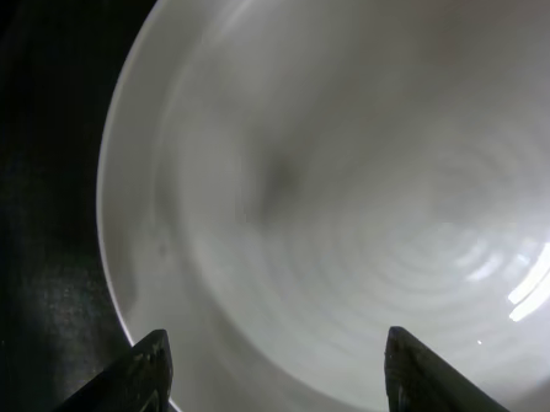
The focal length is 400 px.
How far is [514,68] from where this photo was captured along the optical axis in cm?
11.0

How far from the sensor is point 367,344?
13.4 centimetres

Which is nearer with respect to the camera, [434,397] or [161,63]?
[434,397]

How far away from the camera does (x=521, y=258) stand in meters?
0.13

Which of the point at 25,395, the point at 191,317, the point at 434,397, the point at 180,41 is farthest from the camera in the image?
the point at 25,395

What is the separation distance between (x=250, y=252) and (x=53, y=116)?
7.0 centimetres

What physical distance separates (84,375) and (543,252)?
0.16 meters

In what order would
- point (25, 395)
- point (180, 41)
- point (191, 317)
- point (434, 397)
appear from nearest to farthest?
1. point (434, 397)
2. point (180, 41)
3. point (191, 317)
4. point (25, 395)

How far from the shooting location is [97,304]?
133 mm

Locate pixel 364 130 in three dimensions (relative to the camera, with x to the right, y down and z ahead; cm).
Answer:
(2.6, -2.1, 11.3)

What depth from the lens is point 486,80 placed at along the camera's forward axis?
0.11 metres

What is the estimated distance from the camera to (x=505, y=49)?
109 mm

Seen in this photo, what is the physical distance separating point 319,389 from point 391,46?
111 millimetres

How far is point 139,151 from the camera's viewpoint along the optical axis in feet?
0.35

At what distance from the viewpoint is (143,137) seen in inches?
4.17

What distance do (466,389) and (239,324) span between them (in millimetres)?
76

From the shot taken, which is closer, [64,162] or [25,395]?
[64,162]

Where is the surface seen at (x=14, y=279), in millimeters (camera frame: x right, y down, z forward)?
(-85, 24, 131)

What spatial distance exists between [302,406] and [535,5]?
0.14 m

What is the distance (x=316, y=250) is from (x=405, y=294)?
1.32 inches

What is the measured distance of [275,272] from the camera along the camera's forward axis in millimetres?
125

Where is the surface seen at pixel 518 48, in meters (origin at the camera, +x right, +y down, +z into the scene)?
(0.067, -0.043, 0.108)

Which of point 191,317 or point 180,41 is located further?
point 191,317
